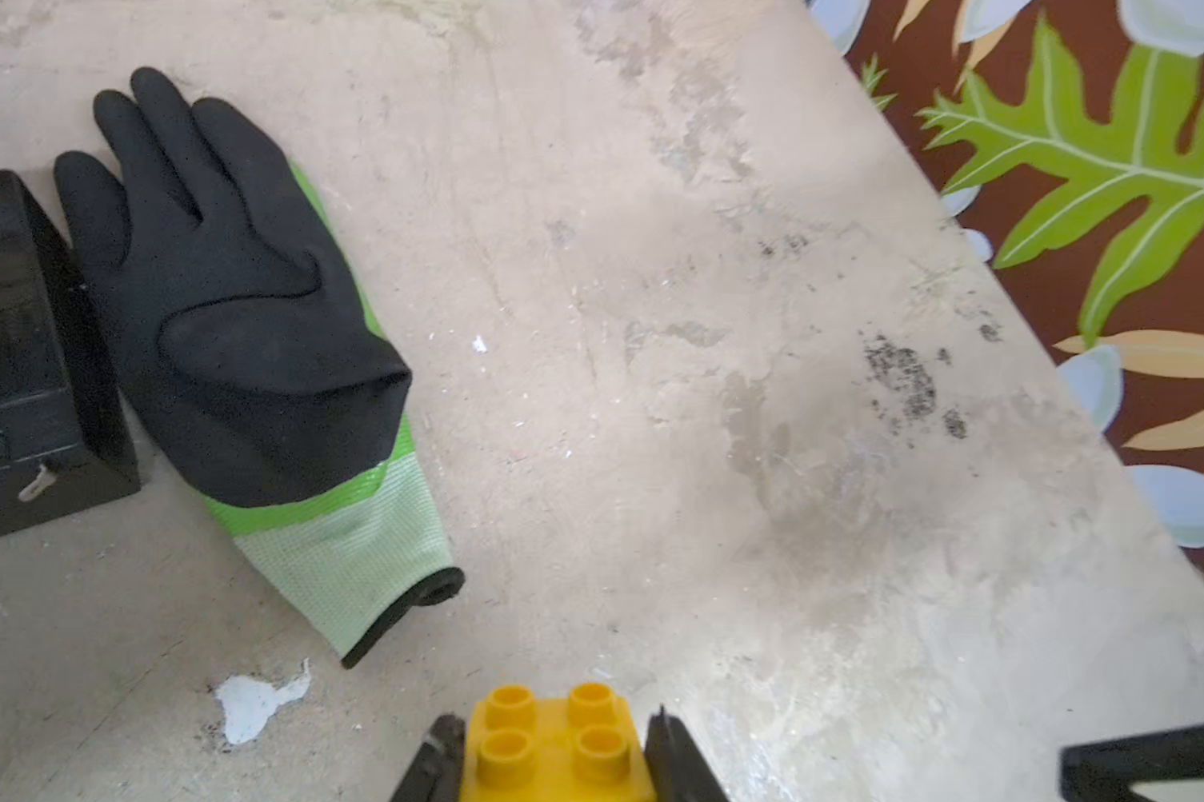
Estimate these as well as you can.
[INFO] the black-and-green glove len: 23.5 cm
